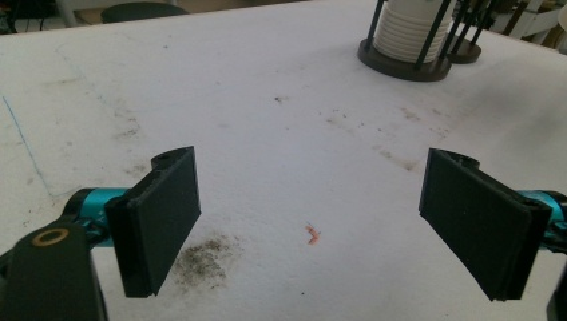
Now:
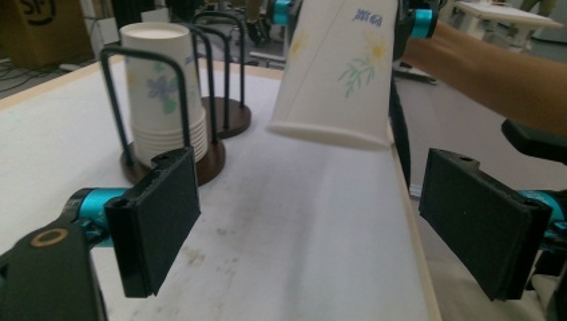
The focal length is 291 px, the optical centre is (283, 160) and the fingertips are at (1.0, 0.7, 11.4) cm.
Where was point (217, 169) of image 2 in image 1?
[436, 76]
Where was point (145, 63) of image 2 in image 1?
out of view
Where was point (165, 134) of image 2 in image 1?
[414, 21]
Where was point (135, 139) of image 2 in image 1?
[382, 22]
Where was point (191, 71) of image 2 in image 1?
out of view
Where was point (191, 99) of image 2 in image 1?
[451, 5]
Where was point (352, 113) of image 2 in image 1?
out of view
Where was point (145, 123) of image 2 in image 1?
[399, 6]
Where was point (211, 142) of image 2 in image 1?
[438, 56]
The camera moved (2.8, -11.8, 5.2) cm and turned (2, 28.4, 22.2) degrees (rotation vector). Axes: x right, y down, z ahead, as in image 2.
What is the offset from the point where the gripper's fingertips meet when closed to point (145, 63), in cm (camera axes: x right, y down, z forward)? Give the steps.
Same point in image 1: out of view, so can't triangulate
Depth by eye ≈ 23.2 cm
Right of the camera = (x − centre x) × depth ÷ focal length = (145 − 283) × 23.2 ÷ 291 = -11.0 cm
Down from the camera = (y − centre y) × depth ÷ focal length = (63 − 160) × 23.2 ÷ 291 = -7.7 cm
Offset = (right, down, depth) − fingertips = (-11.0, -7.7, 23.2) − (1.0, 0.7, 11.4) = (-12.0, -8.4, 11.8) cm
Between the fingers? no
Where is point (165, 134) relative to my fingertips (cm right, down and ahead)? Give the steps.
Same point in image 1: (414, 21)
Lens distortion: small
With the camera's turn undone = (414, 21) rotated by (-2, -28.4, -22.2) degrees = (209, 30)
Parallax in y = 30 − 134 = -104 px
Pixels from centre = 30 − 160 = -130 px
Depth = (focal length × move down − pixels from centre × move ahead) ÷ parallax = (291 × (-11.8) − (-130) × 5.2) ÷ (-104) = (-3433.8 − (-676)) ÷ (-104) = -2757.8 ÷ (-104) = 26.5 cm
Right of the camera = (x − centre x) × depth ÷ focal length = (165 − 283) × 26.5 ÷ 291 = -10.7 cm
Down from the camera = (y − centre y) × depth ÷ focal length = (134 − 160) × 26.5 ÷ 291 = -2.4 cm
Offset = (right, down, depth) − fingertips = (-10.7, -2.4, 26.5) − (1.0, 0.7, 11.4) = (-11.7, -3.1, 15.1) cm
Between the fingers? no
